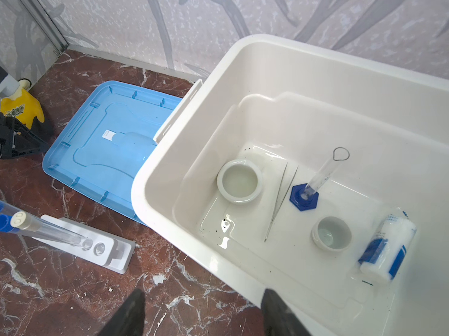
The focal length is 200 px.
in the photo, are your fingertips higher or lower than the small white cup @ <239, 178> lower
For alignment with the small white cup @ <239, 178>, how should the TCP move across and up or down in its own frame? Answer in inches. right 2.7 in, then down 2.4 in
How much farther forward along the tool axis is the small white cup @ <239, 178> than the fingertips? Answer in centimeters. 24.5 cm
